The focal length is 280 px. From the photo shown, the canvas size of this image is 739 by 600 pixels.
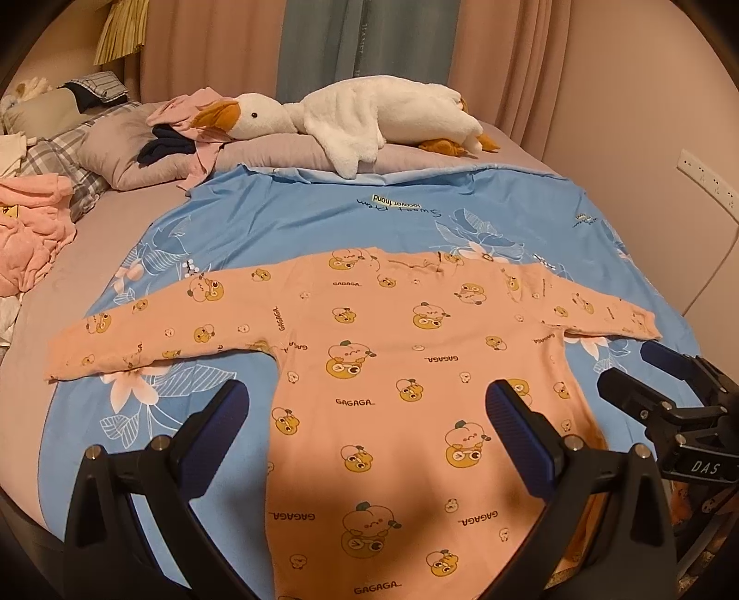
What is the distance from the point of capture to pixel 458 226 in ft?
1.70

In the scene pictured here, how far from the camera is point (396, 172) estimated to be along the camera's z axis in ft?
2.00

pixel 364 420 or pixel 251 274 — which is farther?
pixel 251 274

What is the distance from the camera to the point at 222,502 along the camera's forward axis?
0.527 ft

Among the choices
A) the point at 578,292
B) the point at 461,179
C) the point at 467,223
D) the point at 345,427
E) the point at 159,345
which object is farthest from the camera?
the point at 461,179

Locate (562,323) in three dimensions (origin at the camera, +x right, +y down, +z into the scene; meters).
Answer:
(0.282, 0.032, 0.347)

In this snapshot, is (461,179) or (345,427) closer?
(345,427)

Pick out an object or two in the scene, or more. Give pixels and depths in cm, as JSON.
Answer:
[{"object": "blue sheet", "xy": [287, 222], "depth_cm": 43.1}, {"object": "orange baby garment", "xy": [393, 369], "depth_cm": 27.3}]

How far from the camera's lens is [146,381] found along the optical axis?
8.66 inches

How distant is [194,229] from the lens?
1.323ft

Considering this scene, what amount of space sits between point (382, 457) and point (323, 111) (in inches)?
29.37

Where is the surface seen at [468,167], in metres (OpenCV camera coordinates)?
(0.241, -0.333, 0.616)

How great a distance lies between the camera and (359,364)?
0.27 meters

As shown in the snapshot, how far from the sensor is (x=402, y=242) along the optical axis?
448mm

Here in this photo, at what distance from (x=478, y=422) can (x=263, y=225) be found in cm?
39.8

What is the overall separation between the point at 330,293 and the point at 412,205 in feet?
1.02

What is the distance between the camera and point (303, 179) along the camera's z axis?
575 millimetres

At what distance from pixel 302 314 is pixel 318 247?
13.4cm
